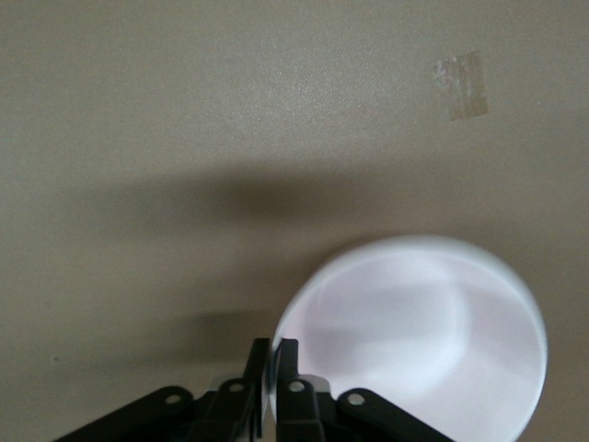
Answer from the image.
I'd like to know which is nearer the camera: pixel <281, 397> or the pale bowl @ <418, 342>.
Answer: The closer one is pixel <281, 397>.
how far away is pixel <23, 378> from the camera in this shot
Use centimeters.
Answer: Around 19.2 centimeters.
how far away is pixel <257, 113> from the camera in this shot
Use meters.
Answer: The depth is 0.168 meters.
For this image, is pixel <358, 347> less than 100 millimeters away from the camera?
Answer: No
